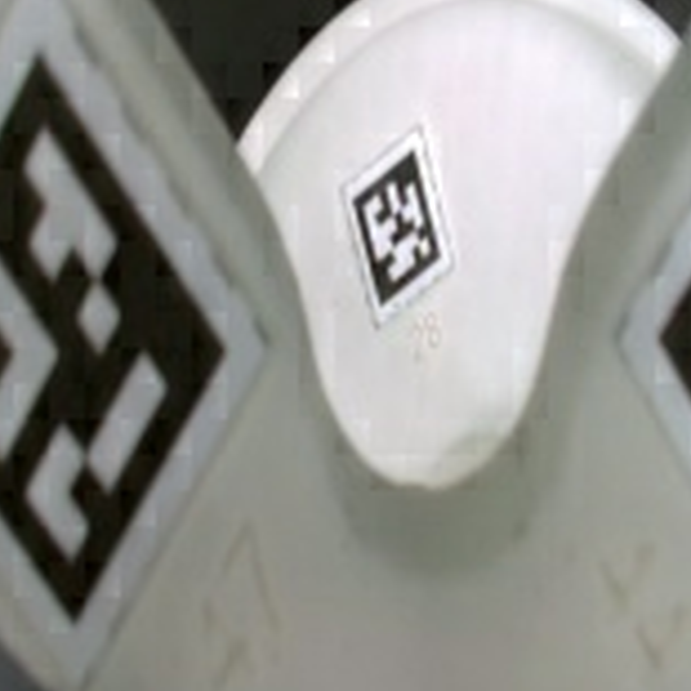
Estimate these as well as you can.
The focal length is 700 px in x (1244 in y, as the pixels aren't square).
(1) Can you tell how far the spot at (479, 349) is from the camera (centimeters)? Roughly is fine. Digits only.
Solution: 21
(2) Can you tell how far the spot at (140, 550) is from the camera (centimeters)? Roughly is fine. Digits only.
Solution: 6
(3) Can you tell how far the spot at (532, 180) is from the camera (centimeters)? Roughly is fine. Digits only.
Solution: 21
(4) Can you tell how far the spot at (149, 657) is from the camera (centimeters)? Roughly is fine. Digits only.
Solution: 7
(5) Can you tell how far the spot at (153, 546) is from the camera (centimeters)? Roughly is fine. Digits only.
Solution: 6
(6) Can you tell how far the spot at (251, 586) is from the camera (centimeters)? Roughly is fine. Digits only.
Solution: 7
